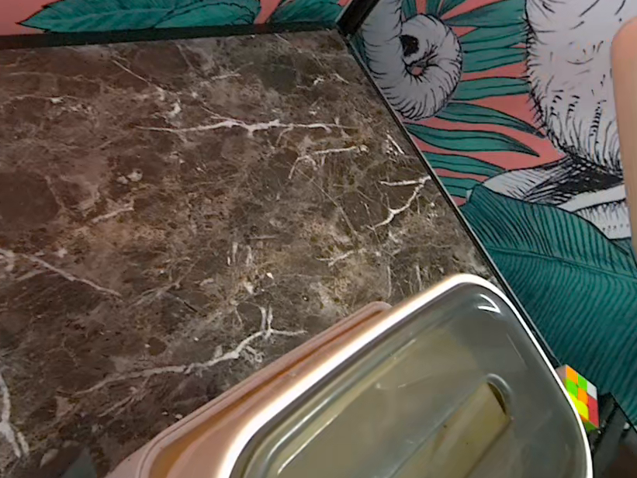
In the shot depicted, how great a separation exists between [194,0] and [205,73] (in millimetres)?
103

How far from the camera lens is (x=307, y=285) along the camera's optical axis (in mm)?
611

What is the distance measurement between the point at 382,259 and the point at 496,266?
28.9 centimetres

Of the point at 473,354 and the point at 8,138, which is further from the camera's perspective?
the point at 8,138

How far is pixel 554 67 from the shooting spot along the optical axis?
0.717m

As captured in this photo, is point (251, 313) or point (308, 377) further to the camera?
point (251, 313)

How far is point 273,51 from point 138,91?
234 mm

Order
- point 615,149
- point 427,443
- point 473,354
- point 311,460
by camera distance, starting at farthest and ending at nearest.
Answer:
point 615,149 → point 473,354 → point 427,443 → point 311,460

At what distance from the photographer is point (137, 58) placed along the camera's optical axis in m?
0.627

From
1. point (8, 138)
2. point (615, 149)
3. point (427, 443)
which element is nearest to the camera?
point (427, 443)

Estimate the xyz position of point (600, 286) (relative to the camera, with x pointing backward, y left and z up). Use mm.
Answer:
(-772, -422, -65)

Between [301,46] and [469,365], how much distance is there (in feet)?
2.141

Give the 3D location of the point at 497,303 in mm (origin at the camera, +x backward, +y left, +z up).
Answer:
(-273, -94, -30)

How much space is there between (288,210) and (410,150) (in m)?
0.282

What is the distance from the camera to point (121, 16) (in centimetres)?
64.3

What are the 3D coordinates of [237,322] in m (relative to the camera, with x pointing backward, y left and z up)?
(-0.547, 0.080, -0.076)

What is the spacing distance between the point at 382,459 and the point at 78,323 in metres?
0.345

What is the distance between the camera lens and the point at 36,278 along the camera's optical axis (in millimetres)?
468

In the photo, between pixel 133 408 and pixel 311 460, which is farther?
pixel 133 408

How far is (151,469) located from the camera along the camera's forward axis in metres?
0.229

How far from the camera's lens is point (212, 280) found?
55.2 centimetres

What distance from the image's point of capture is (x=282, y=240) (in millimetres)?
621

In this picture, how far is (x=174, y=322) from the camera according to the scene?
20.23 inches
